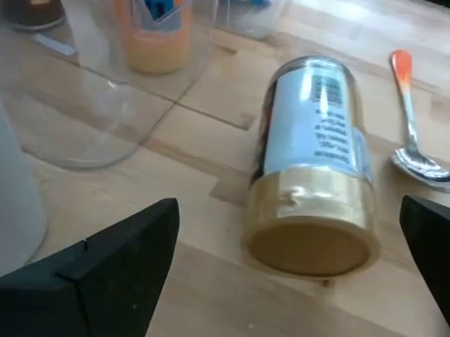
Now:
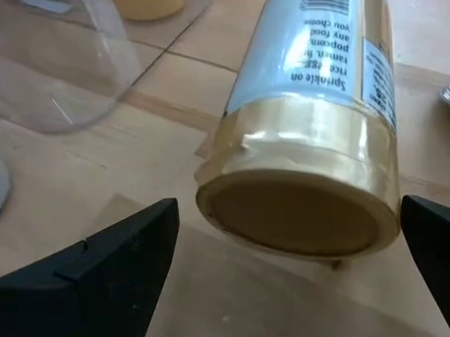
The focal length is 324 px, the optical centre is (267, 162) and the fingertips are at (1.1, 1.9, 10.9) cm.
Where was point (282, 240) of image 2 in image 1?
[295, 264]
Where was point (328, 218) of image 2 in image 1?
[334, 247]
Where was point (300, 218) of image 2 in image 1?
[315, 247]
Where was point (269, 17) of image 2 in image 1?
[287, 101]
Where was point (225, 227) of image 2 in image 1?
[256, 256]
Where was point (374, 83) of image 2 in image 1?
[363, 157]
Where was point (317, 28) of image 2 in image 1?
[325, 117]
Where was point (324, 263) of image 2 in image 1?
[318, 282]
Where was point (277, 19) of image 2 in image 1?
[295, 105]
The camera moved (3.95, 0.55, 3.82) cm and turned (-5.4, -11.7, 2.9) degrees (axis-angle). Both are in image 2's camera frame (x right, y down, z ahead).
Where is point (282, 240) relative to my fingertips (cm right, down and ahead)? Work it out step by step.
In image 1: (295, 264)
Lens distortion: small
Corrected for the turn = (295, 264) rotated by (5.4, 11.7, -2.9) degrees = (367, 231)
Shift in x = 367 - 282 = 85 px
Pixels from centre = 367 - 267 = 100 px
Depth = (focal length * move right - pixels from centre * move ahead) / shift = (324 * 3.95 - 100 * 3.82) / 85 = (1279.8 - 382) / 85 = 897.8 / 85 = 10.6 cm
Right of the camera = (x - centre x) * depth / focal length = (282 - 267) * 10.6 / 324 = 0.5 cm
Down from the camera = (y - centre y) * depth / focal length = (240 - 162) * 10.6 / 324 = 2.6 cm
Offset = (right, down, depth) - fingertips = (0.5, 2.6, 10.6) - (1.1, 1.9, 10.9) = (-0.6, 0.7, -0.3) cm
If I closed now, would that point be between the fingertips? yes
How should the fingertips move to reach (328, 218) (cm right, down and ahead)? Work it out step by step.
In image 1: (334, 247)
Lens distortion: small
Corrected for the turn = (334, 247) rotated by (5.4, 11.7, -2.9) degrees = (409, 214)
Shift in x = 409 - 328 = 81 px
Pixels from centre = 409 - 267 = 142 px
Depth = (focal length * move right - pixels from centre * move ahead) / shift = (324 * 3.95 - 142 * 3.82) / 81 = (1279.8 - 542.44) / 81 = 737.36 / 81 = 9.1 cm
Right of the camera = (x - centre x) * depth / focal length = (328 - 267) * 9.1 / 324 = 1.7 cm
Down from the camera = (y - centre y) * depth / focal length = (218 - 162) * 9.1 / 324 = 1.6 cm
Offset = (right, down, depth) - fingertips = (1.7, 1.6, 9.1) - (1.1, 1.9, 10.9) = (0.6, -0.3, -1.8) cm
If I closed now, would that point be between the fingertips? yes
